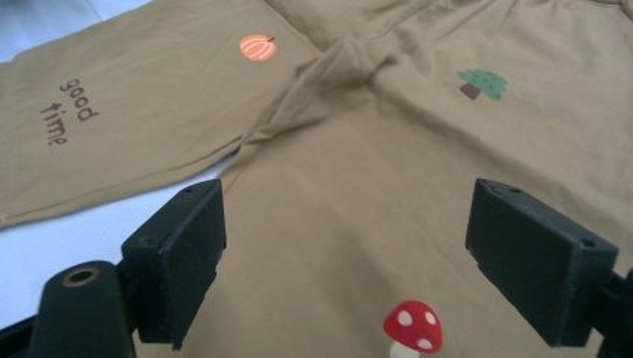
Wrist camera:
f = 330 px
Depth of the spot at (x=127, y=35) from the viewer? 23.9 centimetres
Tell me: the spot at (x=211, y=123) or the spot at (x=497, y=342), which is nearer the camera? The spot at (x=497, y=342)
What is the depth value of the spot at (x=547, y=220)? 7.1 centimetres
which is deeper the spot at (x=15, y=163) or the spot at (x=365, y=278) The spot at (x=15, y=163)
Let me know the depth of the spot at (x=351, y=111). 19.1 centimetres
